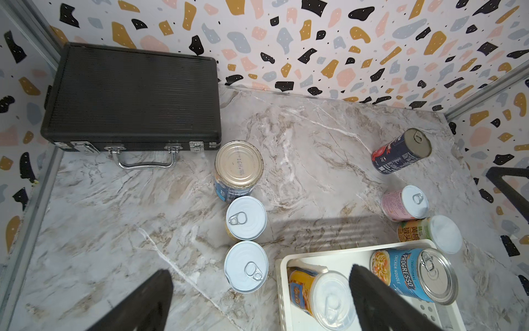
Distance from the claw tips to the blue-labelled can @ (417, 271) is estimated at thirty-seven centimetres.
